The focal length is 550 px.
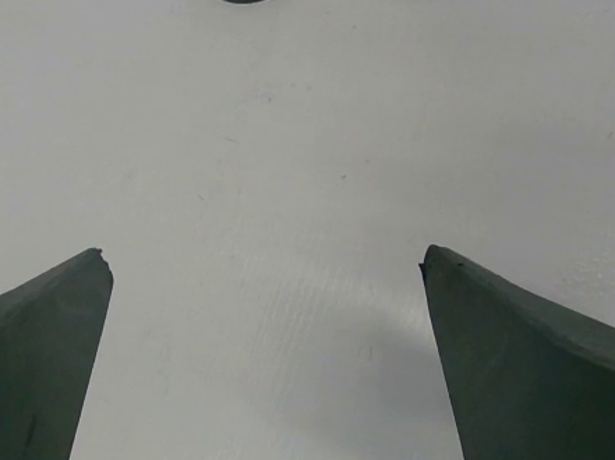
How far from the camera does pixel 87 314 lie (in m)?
0.13

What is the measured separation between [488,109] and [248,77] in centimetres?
15.9

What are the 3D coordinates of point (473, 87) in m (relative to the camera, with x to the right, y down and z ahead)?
(0.094, -0.082, 0.311)

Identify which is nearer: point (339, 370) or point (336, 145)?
point (339, 370)

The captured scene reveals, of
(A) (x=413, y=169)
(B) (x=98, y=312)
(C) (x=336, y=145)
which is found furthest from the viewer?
(C) (x=336, y=145)

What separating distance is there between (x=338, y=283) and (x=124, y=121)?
21.0cm

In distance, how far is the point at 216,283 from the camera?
1.125 feet

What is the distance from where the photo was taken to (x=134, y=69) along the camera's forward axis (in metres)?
0.41

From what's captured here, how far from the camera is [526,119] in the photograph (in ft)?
0.97

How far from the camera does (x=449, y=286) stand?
133 millimetres

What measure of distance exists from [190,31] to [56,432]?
1.129 ft

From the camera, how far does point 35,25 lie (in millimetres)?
464

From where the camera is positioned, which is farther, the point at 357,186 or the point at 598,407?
the point at 357,186

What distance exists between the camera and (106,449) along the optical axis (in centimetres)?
34.5

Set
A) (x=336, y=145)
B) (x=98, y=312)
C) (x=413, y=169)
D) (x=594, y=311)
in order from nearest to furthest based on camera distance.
1. (x=98, y=312)
2. (x=594, y=311)
3. (x=413, y=169)
4. (x=336, y=145)

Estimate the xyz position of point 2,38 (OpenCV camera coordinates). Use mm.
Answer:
(-285, -179, 478)

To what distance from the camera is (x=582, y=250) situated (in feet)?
0.90

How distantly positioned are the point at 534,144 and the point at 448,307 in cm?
19.2

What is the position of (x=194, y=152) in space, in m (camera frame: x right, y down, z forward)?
(-0.078, -0.054, 0.371)

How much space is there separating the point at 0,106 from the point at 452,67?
0.38 metres

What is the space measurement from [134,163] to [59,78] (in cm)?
12.4

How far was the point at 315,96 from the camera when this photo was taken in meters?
0.35
